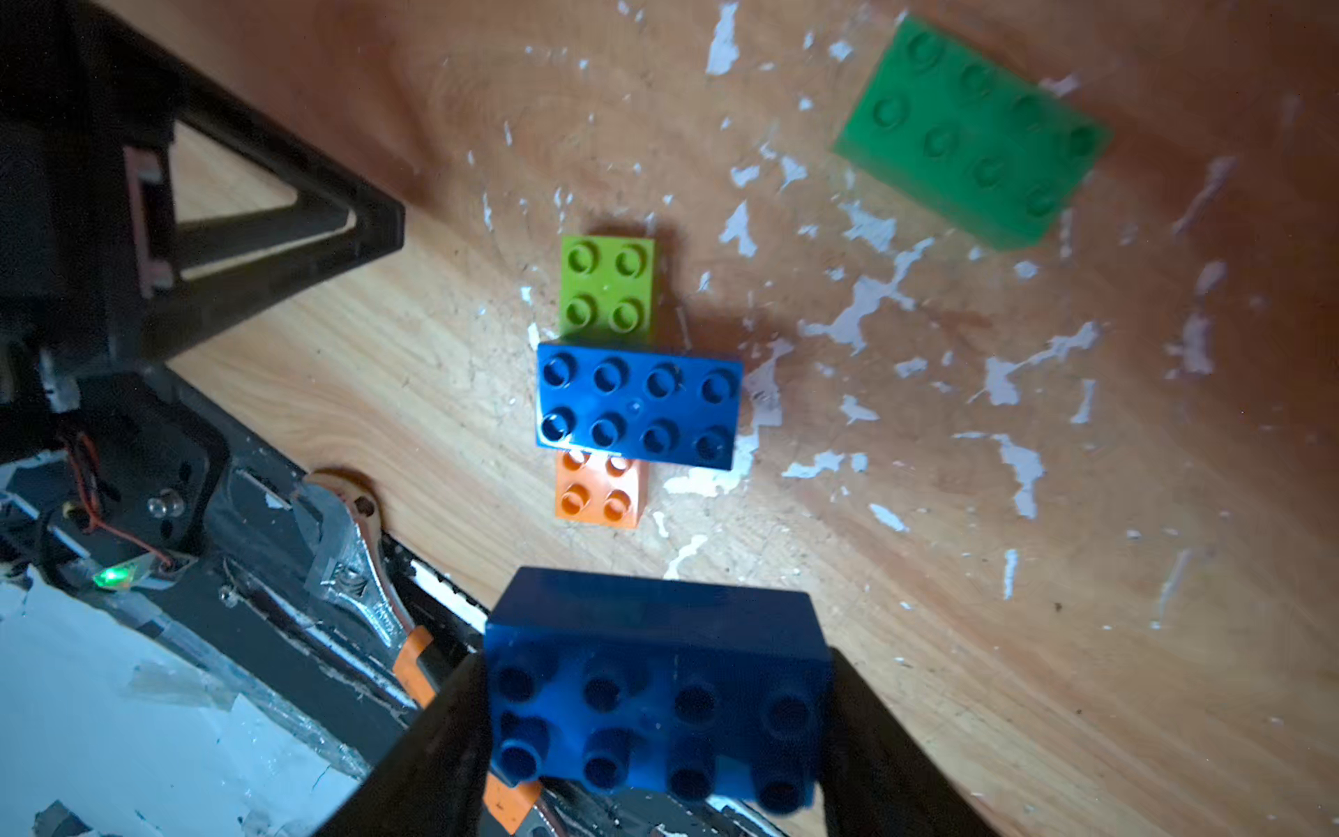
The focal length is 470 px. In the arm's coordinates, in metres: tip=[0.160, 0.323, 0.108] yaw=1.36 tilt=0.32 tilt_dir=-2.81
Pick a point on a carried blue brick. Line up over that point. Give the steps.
Carried blue brick: at (657, 653)
Where the gripper would land: (659, 677)
Error right in the image ≈ 0.002 m
Error up in the image ≈ 0.012 m
Image right, in the arm's axes = (cos(yaw), sin(yaw)) = (cos(1.36), sin(1.36)) = (0.209, 0.978)
Image up, in the arm's axes = (-sin(yaw), cos(yaw)) = (-0.978, 0.209)
Move = error right * image right + error up * image up = 0.002 * (0.209, 0.978) + 0.012 * (-0.978, 0.209) = (-0.011, 0.004) m
New position = tip + move = (0.160, 0.323) + (-0.011, 0.004) = (0.149, 0.327) m
Distance to move = sqrt((-0.011)^2 + 0.004^2) = 0.012 m
Already lined up (within 0.02 m)? 0.012 < 0.02, so yes
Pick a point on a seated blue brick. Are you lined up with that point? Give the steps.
Seated blue brick: at (636, 406)
Where the gripper would land: (659, 677)
Error right in the image ≈ -0.016 m
Error up in the image ≈ 0.043 m
Image right, in the arm's axes = (cos(yaw), sin(yaw)) = (cos(1.36), sin(1.36)) = (0.209, 0.978)
Image up, in the arm's axes = (-sin(yaw), cos(yaw)) = (-0.978, 0.209)
Move = error right * image right + error up * image up = -0.016 * (0.209, 0.978) + 0.043 * (-0.978, 0.209) = (-0.045, -0.007) m
New position = tip + move = (0.160, 0.323) + (-0.045, -0.007) = (0.115, 0.316) m
Distance to move = sqrt((-0.045)^2 + (-0.007)^2) = 0.046 m
Lined up (within 0.02 m)? 0.046 >= 0.02, so no
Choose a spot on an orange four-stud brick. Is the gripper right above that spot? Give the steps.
Orange four-stud brick: at (601, 493)
Where the gripper would land: (659, 677)
Error right in the image ≈ -0.034 m
Error up in the image ≈ 0.007 m
Image right, in the arm's axes = (cos(yaw), sin(yaw)) = (cos(1.36), sin(1.36)) = (0.209, 0.978)
Image up, in the arm's axes = (-sin(yaw), cos(yaw)) = (-0.978, 0.209)
Move = error right * image right + error up * image up = -0.034 * (0.209, 0.978) + 0.007 * (-0.978, 0.209) = (-0.014, -0.032) m
New position = tip + move = (0.160, 0.323) + (-0.014, -0.032) = (0.146, 0.291) m
Distance to move = sqrt((-0.014)^2 + (-0.032)^2) = 0.035 m
Lined up (within 0.02 m)? 0.035 >= 0.02, so no
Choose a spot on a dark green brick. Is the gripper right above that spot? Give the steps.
Dark green brick: at (971, 134)
Where the gripper would land: (659, 677)
Error right in the image ≈ 0.076 m
Error up in the image ≈ 0.114 m
Image right, in the arm's axes = (cos(yaw), sin(yaw)) = (cos(1.36), sin(1.36)) = (0.209, 0.978)
Image up, in the arm's axes = (-sin(yaw), cos(yaw)) = (-0.978, 0.209)
Move = error right * image right + error up * image up = 0.076 * (0.209, 0.978) + 0.114 * (-0.978, 0.209) = (-0.096, 0.098) m
New position = tip + move = (0.160, 0.323) + (-0.096, 0.098) = (0.064, 0.421) m
Distance to move = sqrt((-0.096)^2 + 0.098^2) = 0.137 m
Lined up (within 0.02 m)? 0.137 >= 0.02, so no
